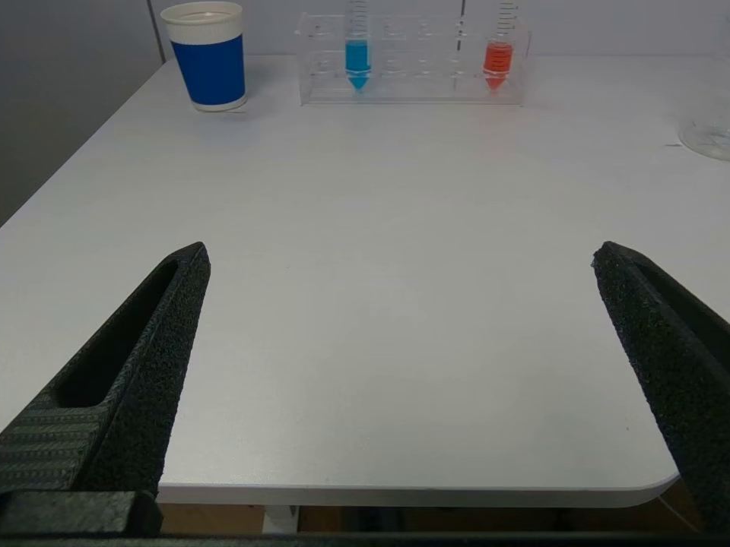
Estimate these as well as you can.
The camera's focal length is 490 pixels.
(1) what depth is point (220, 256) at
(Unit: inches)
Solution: 13.5 inches
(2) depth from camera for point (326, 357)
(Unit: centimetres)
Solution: 27.6 centimetres
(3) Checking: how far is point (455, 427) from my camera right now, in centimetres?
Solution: 24.3 centimetres
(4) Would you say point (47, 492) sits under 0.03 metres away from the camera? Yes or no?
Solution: no
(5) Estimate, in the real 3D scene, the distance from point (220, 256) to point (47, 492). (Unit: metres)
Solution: 0.291 metres
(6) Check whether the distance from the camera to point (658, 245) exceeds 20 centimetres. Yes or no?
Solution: yes
